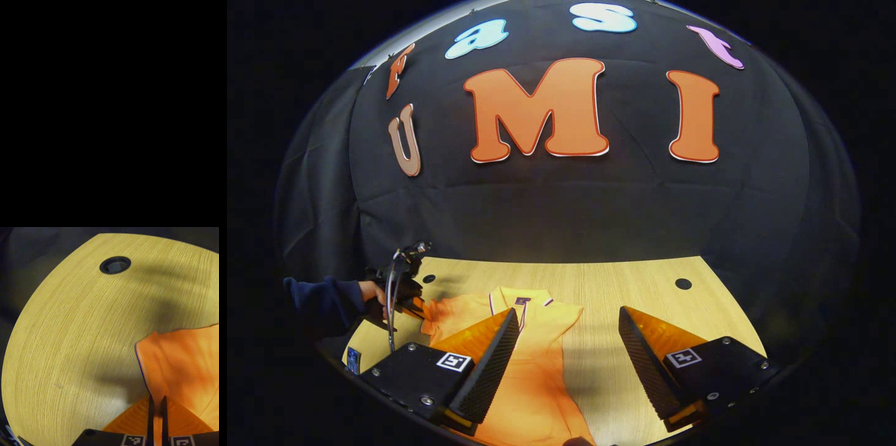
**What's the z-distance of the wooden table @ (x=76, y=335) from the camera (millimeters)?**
Looks like 201 millimeters.

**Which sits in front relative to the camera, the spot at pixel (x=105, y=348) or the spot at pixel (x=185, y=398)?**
Closer: the spot at pixel (x=185, y=398)

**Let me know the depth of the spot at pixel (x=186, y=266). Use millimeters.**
Around 195 millimeters.

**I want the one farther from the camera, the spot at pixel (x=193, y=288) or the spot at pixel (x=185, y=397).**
Probably the spot at pixel (x=193, y=288).

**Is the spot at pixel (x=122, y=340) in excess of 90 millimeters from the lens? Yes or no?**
yes

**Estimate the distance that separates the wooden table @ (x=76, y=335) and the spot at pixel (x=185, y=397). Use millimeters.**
Around 173 millimeters.

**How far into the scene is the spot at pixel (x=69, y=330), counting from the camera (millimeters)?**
The spot at pixel (x=69, y=330) sits about 207 millimeters away.

